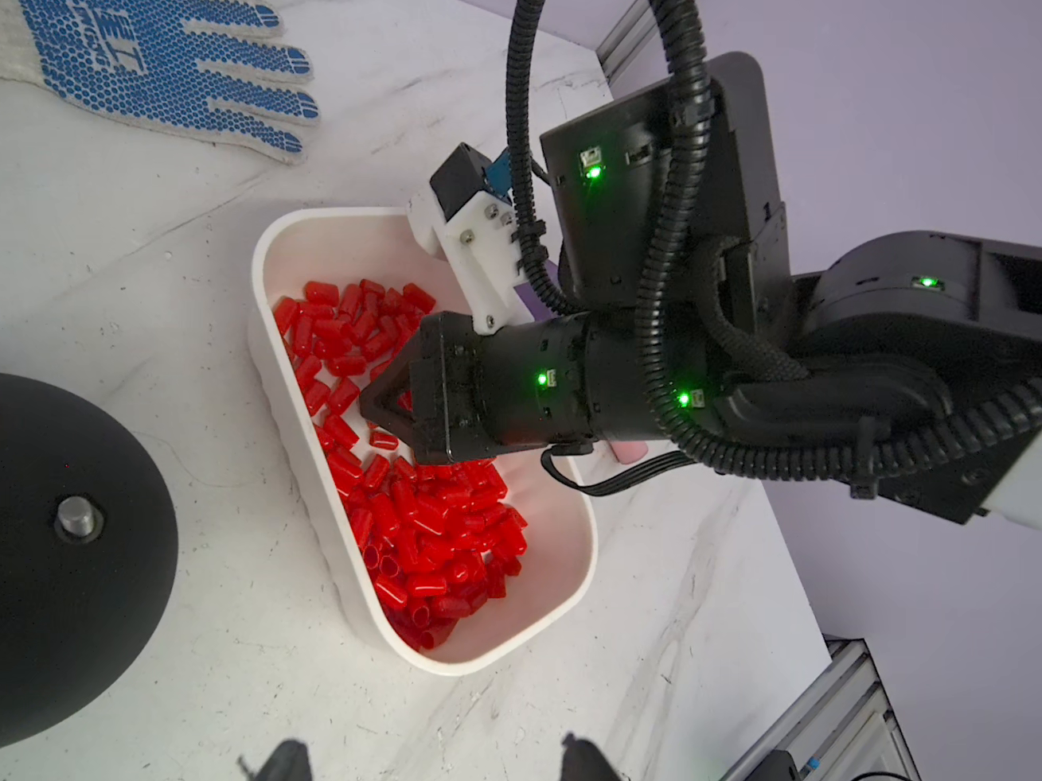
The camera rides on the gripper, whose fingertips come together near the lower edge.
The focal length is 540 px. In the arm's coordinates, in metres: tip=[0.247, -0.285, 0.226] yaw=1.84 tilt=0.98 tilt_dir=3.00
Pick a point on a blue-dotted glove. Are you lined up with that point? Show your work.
Blue-dotted glove: at (168, 64)
Going straight down, the gripper lands at: (224, 728)
Error right in the picture: about -0.092 m
Error up in the picture: about 0.362 m
Picture right, in the arm's axes = (cos(yaw), sin(yaw)) = (cos(1.84), sin(1.84)) = (-0.266, 0.964)
Picture up, in the arm's axes = (-sin(yaw), cos(yaw)) = (-0.964, -0.266)
Move = error right * picture right + error up * picture up = -0.092 * (-0.266, 0.964) + 0.362 * (-0.964, -0.266) = (-0.324, -0.185) m
Goal = tip + move = (0.247, -0.285) + (-0.324, -0.185) = (-0.077, -0.470) m
Length of the move = sqrt((-0.324)^2 + (-0.185)^2) = 0.373 m
Lined up (within 0.02 m)? 0.373 >= 0.02, so no
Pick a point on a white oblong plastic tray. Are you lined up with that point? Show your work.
White oblong plastic tray: at (338, 246)
Going straight down, the gripper lands at: (224, 728)
Error right in the picture: about 0.018 m
Error up in the picture: about 0.250 m
Picture right, in the arm's axes = (cos(yaw), sin(yaw)) = (cos(1.84), sin(1.84)) = (-0.266, 0.964)
Picture up, in the arm's axes = (-sin(yaw), cos(yaw)) = (-0.964, -0.266)
Move = error right * picture right + error up * picture up = 0.018 * (-0.266, 0.964) + 0.250 * (-0.964, -0.266) = (-0.246, -0.049) m
Goal = tip + move = (0.247, -0.285) + (-0.246, -0.049) = (0.001, -0.334) m
Length of the move = sqrt((-0.246)^2 + (-0.049)^2) = 0.251 m
Lined up (within 0.02 m)? 0.251 >= 0.02, so no
